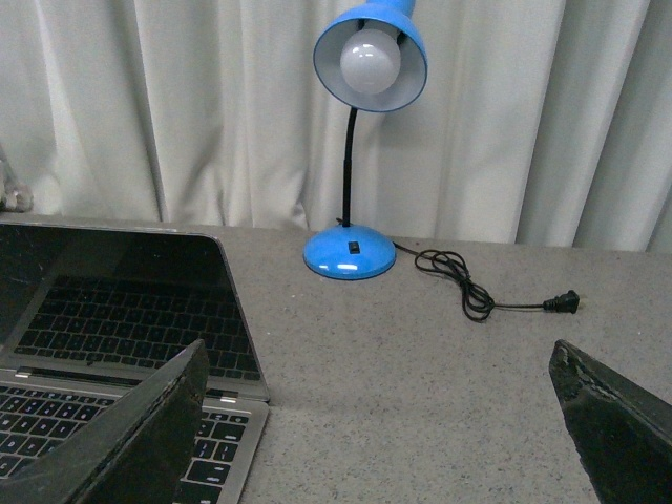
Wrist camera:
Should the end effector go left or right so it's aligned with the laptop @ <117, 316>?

left

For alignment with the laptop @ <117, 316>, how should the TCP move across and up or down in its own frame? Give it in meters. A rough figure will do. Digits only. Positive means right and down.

-0.19, 0.14

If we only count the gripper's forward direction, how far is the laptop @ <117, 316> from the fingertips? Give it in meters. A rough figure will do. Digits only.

0.19

